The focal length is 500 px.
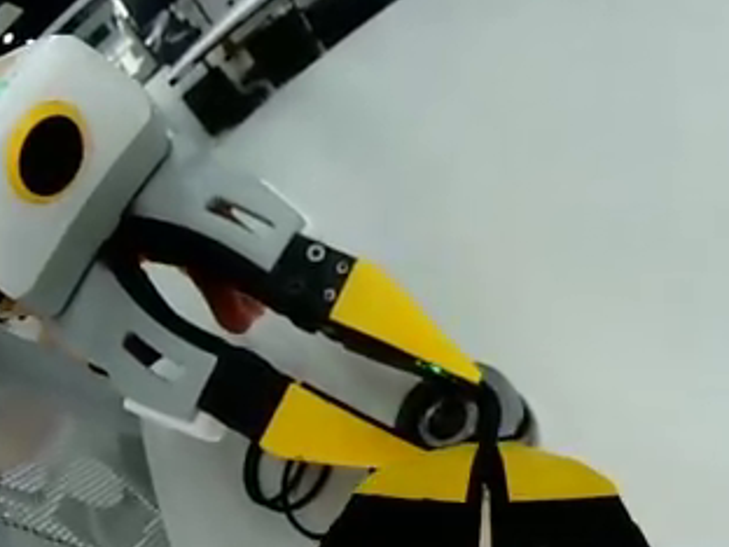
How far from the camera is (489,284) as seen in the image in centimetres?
19.2

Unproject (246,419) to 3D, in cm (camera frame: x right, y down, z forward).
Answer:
(-3.6, 4.3, 14.0)

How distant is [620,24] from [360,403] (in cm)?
27.7

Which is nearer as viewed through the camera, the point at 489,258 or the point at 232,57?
the point at 489,258

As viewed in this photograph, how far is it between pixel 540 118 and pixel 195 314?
25.1cm

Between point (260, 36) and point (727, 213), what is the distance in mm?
3793

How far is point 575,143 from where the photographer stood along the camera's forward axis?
213mm

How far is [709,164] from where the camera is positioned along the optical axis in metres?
0.16

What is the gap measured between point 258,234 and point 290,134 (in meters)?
0.31

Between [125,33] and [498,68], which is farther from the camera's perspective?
[125,33]

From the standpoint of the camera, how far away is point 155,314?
0.15 meters

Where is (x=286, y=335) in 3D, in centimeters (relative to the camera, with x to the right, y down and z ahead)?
(-4.0, 3.2, 24.9)

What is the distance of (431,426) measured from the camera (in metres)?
0.14

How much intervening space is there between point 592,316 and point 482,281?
5.1cm

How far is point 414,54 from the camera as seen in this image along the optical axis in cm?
40.9

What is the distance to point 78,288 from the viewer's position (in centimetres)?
14.1

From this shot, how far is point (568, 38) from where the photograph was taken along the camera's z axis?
28.1 centimetres

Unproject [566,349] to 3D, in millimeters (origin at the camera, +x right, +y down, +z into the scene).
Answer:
(66, 27, 153)

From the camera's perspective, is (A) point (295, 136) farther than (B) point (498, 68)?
Yes

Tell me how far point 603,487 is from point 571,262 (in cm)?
10.8

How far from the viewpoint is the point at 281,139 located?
45.1 cm

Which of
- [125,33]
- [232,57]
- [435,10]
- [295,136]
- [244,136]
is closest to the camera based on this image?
[295,136]

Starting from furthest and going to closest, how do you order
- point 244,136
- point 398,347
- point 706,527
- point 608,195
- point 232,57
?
point 232,57, point 244,136, point 608,195, point 398,347, point 706,527
